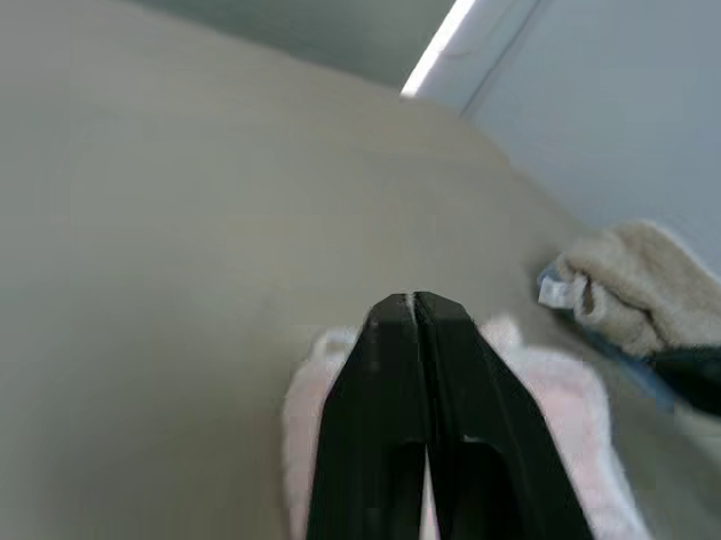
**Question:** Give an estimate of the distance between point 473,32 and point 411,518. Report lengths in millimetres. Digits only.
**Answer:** 908

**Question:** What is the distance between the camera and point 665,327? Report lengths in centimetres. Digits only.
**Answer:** 34.8

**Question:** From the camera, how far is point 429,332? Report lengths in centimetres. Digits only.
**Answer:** 7.4

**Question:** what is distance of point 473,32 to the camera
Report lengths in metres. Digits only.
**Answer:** 0.813

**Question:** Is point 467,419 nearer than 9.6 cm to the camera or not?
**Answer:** yep

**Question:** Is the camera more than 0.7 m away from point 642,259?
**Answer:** nope

